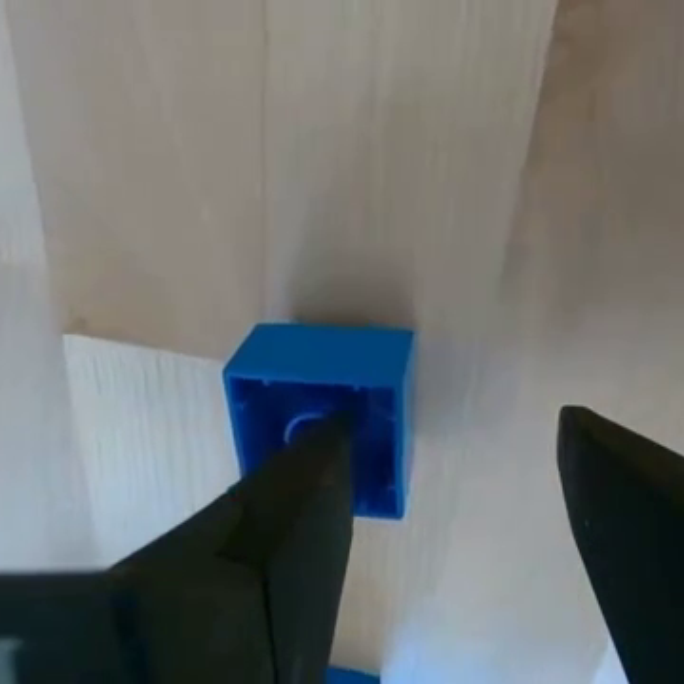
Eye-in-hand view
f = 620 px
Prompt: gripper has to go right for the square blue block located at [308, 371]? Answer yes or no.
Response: No

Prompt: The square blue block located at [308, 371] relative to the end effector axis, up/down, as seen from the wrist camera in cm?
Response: Up by 1.2 cm

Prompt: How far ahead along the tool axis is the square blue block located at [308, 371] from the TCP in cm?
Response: About 0.5 cm

